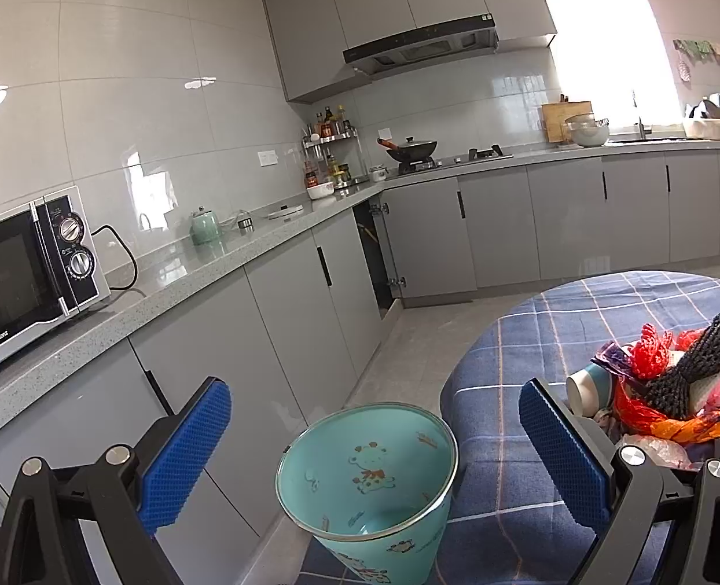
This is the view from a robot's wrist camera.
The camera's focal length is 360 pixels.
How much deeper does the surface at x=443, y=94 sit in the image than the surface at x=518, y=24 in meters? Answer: Approximately 0.63 m.
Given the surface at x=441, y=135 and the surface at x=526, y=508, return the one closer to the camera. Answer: The surface at x=526, y=508.
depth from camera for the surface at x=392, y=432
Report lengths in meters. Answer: Approximately 0.48 m.
